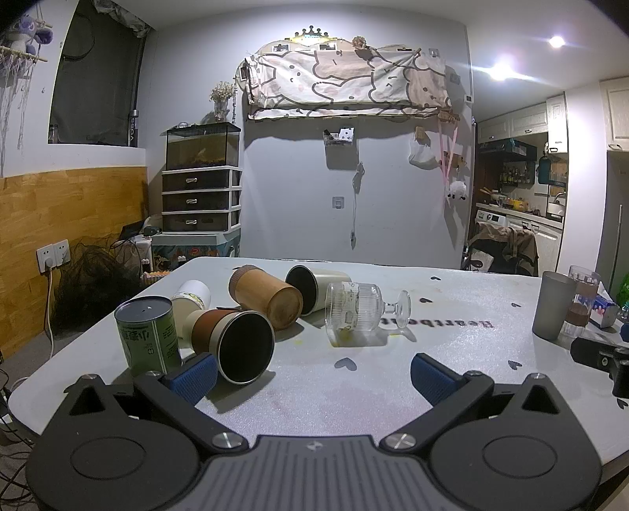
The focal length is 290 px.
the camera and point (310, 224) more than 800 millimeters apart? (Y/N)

Y.

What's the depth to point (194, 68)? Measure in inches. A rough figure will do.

44 inches.

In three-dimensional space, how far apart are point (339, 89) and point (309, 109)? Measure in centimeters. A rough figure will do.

17 centimeters.

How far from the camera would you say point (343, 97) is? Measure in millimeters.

1113 millimeters.

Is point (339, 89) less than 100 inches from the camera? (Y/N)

Y.

